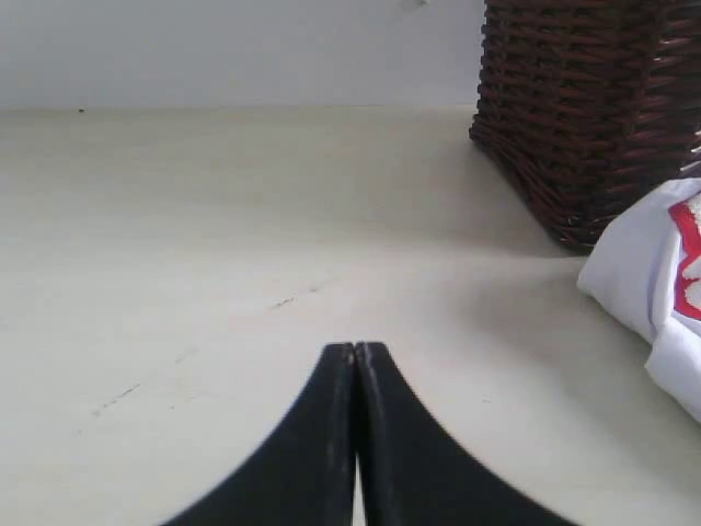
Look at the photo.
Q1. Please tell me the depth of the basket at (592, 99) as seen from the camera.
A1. The depth is 391 millimeters.

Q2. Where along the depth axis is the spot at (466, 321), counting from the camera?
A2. Looks like 363 millimeters.

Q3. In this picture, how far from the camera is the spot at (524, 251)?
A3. The camera is 430 millimeters from the spot at (524, 251).

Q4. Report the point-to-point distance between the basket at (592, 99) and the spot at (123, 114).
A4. I get 499 millimeters.

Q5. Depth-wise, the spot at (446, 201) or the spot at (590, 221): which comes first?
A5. Looks like the spot at (590, 221).

